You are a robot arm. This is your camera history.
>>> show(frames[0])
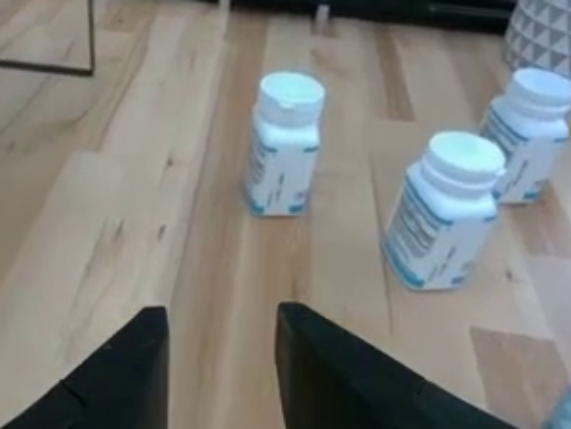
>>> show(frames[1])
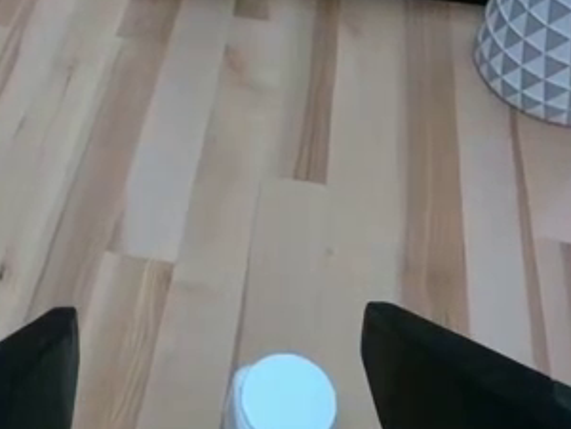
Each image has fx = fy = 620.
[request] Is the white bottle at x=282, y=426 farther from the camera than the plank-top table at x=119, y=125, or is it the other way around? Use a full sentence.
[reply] Of the white bottle at x=282, y=426 and the plank-top table at x=119, y=125, the camera is farther from the plank-top table.
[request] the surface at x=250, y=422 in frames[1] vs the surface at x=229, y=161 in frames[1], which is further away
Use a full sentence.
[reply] Of the surface at x=250, y=422 in frames[1] and the surface at x=229, y=161 in frames[1], the more remote from the camera is the surface at x=229, y=161 in frames[1].
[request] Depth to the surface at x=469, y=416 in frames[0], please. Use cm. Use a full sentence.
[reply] Measured from the camera, the surface at x=469, y=416 in frames[0] is 7.0 cm away.
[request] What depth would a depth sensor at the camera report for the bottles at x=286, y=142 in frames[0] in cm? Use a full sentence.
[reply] From the lens, the bottles at x=286, y=142 in frames[0] is about 38.0 cm away.
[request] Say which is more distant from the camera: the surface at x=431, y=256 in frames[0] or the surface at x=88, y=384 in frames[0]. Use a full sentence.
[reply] Of the surface at x=431, y=256 in frames[0] and the surface at x=88, y=384 in frames[0], the one farther from the camera is the surface at x=431, y=256 in frames[0].
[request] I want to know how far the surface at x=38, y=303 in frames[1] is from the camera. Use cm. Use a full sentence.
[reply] Looking through the camera, the surface at x=38, y=303 in frames[1] is about 34.7 cm away.
